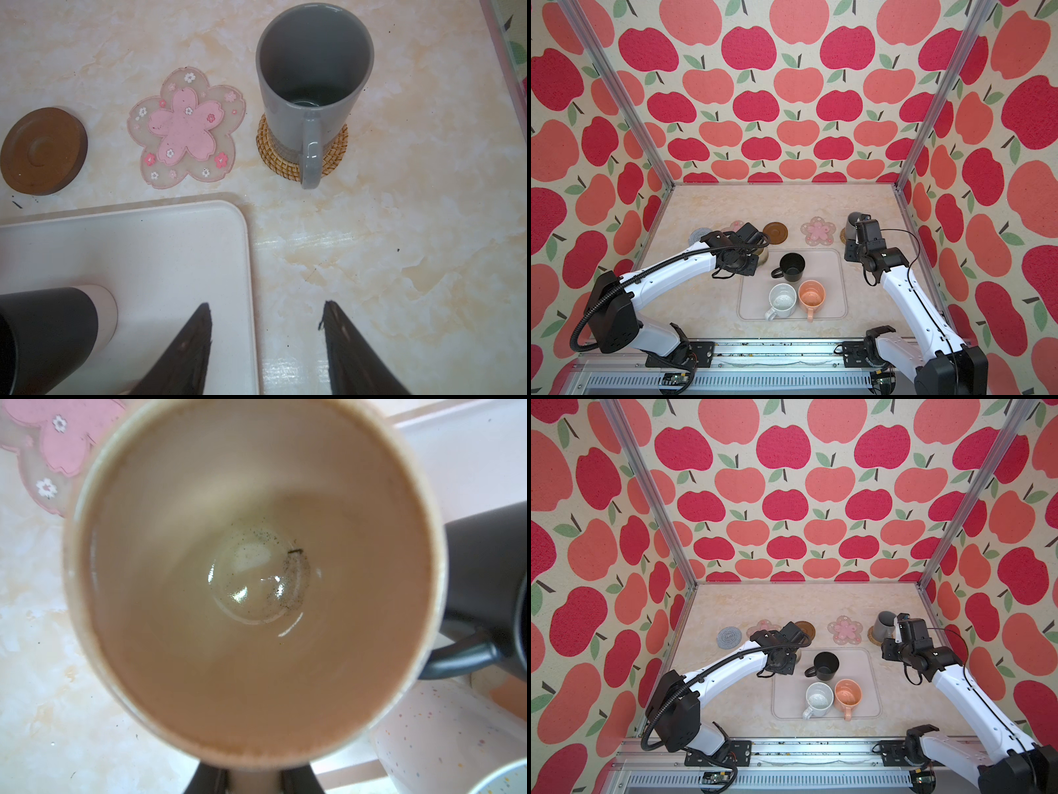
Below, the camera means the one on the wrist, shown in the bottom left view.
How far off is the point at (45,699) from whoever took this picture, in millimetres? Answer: Roughly 196 mm.
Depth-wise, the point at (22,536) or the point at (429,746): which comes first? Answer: The point at (429,746).
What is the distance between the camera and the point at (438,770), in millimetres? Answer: Roughly 130 mm.
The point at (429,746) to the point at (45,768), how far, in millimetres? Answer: Roughly 327 mm.
